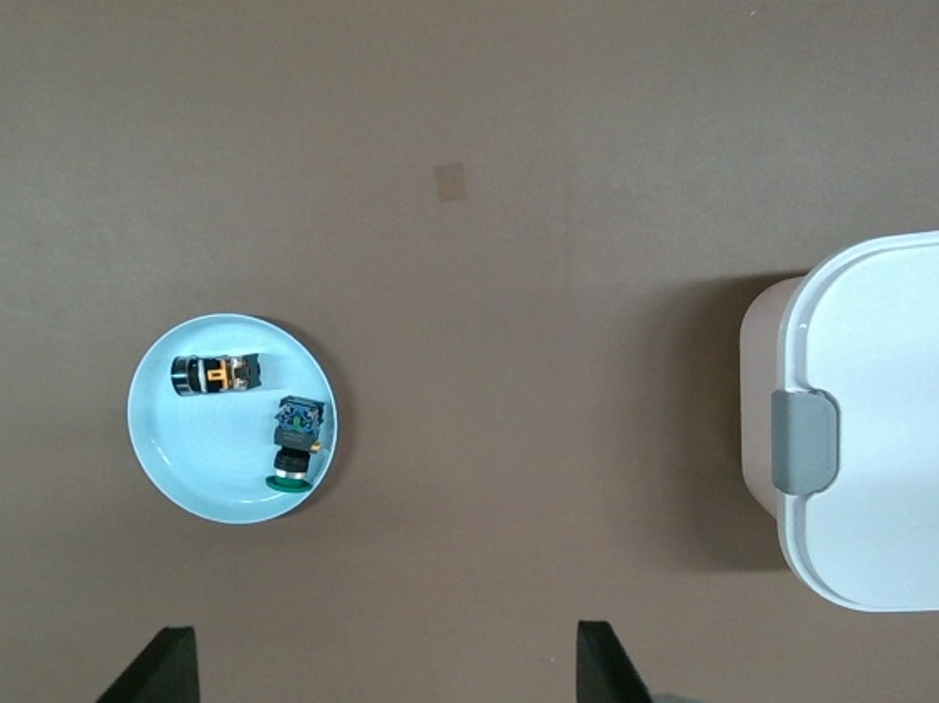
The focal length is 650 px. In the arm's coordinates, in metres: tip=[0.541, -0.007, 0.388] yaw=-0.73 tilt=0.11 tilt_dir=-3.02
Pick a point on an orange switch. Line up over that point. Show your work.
Orange switch: at (216, 372)
Spot straight below the gripper: (453, 387)
Offset right in the picture ≈ -0.194 m
Offset up in the picture ≈ 0.021 m
Picture right, in the arm's axes = (cos(yaw), sin(yaw)) = (cos(-0.73), sin(-0.73)) = (0.745, -0.667)
Picture up, in the arm's axes = (-sin(yaw), cos(yaw)) = (0.667, 0.745)
Move = offset right × picture right + offset up × picture up = -0.194 × (0.745, -0.667) + 0.021 × (0.667, 0.745) = (-0.131, 0.145) m
New position = tip + move = (0.541, -0.007) + (-0.131, 0.145) = (0.410, 0.138) m
Length of the move = √((-0.131)² + 0.145²) = 0.195 m
Lined up already (within 0.02 m)? 0.195 ≥ 0.02, so no
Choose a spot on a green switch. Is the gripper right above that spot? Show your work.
Green switch: at (294, 440)
Spot straight below the gripper: (453, 387)
Offset right in the picture ≈ -0.132 m
Offset up in the picture ≈ -0.038 m
Picture right, in the arm's axes = (cos(yaw), sin(yaw)) = (cos(-0.73), sin(-0.73)) = (0.745, -0.667)
Picture up, in the arm's axes = (-sin(yaw), cos(yaw)) = (0.667, 0.745)
Move = offset right × picture right + offset up × picture up = -0.132 × (0.745, -0.667) + (-0.038) × (0.667, 0.745) = (-0.124, 0.060) m
New position = tip + move = (0.541, -0.007) + (-0.124, 0.060) = (0.417, 0.053) m
Length of the move = √((-0.124)² + 0.060²) = 0.138 m
Lined up (within 0.02 m)? 0.138 ≥ 0.02, so no
